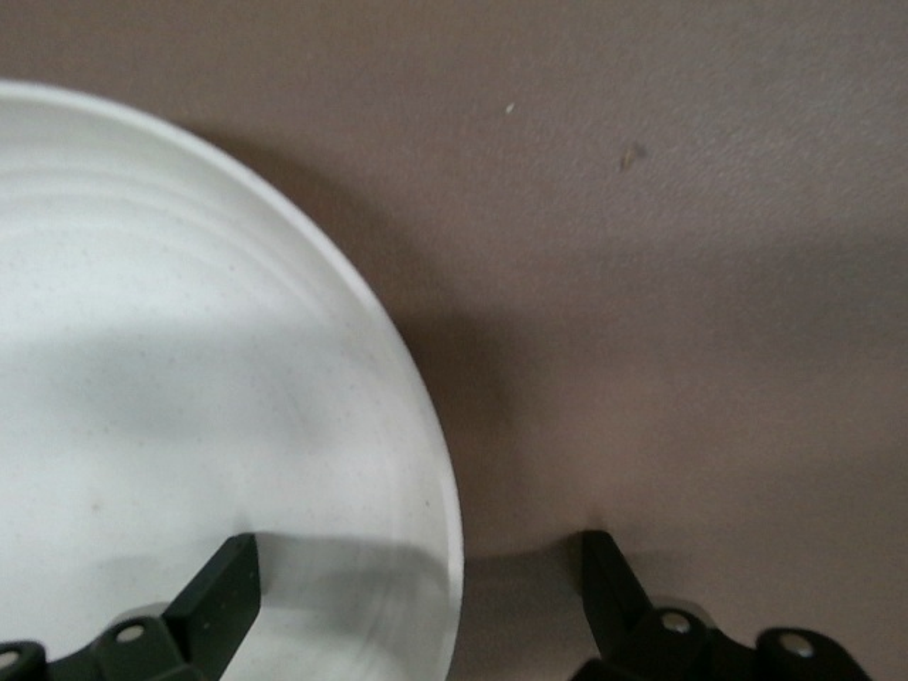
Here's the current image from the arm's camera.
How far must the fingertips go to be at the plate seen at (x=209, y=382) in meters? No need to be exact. 0.08 meters in a straight line.
